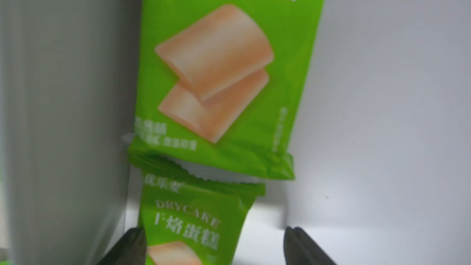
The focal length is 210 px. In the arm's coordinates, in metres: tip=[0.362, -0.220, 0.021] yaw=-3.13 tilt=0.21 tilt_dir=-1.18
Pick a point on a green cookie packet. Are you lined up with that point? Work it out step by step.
Green cookie packet: pixel (186, 227)
Going straight down, the gripper lands at: (206, 229)
Error right in the image ≈ -0.007 m
Error up in the image ≈ 0.010 m
Image right, in the arm's axes = (cos(yaw), sin(yaw)) = (cos(-3.13), sin(-3.13)) = (-1.000, -0.012)
Image up, in the arm's axes = (-sin(yaw), cos(yaw)) = (0.012, -1.000)
Move = error right × image right + error up × image up = -0.007 × (-1.000, -0.012) + 0.010 × (0.012, -1.000) = (0.007, -0.010) m
New position = tip + move = (0.362, -0.220) + (0.007, -0.010) = (0.369, -0.230) m
Distance to move = √(0.007² + (-0.010)²) = 0.012 m
Lined up (within 0.02 m)? 0.012 < 0.02, so yes
